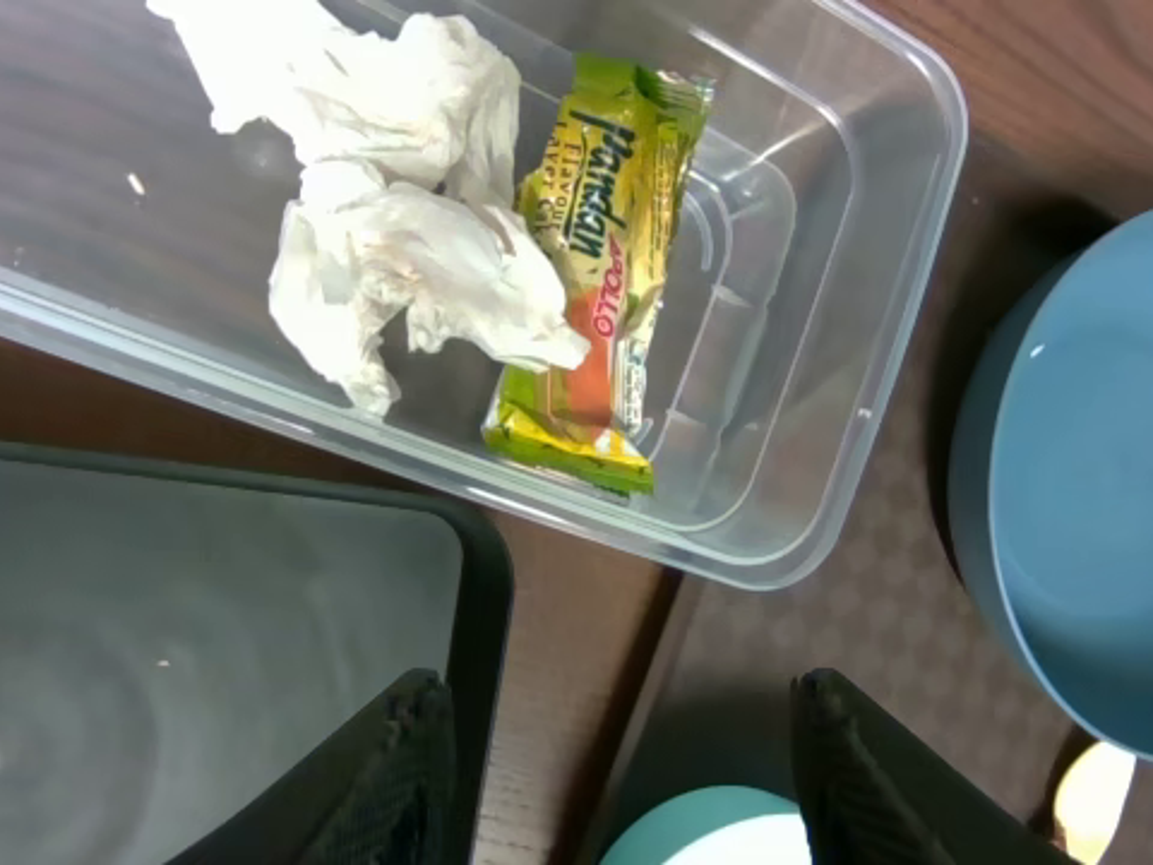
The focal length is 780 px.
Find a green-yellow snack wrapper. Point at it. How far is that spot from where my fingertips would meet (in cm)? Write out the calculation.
Where the fingertips would meet: pixel (607, 710), depth ≈ 9.5 cm
Green-yellow snack wrapper: pixel (601, 193), depth ≈ 23.1 cm
Forward = object depth - fingertip depth = 23.1 - 9.5 = 13.6 cm
Right of the fingertips ≈ -0.3 cm
Down from the fingertips ≈ -10.5 cm
Total distance = sqrt(forward^2 + right^2 + down^2) = sqrt(13.6^2 + (-0.3)^2 + (-10.5)^2) = 17.2 cm
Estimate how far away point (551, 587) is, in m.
0.260
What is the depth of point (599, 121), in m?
0.223
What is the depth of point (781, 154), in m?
0.269
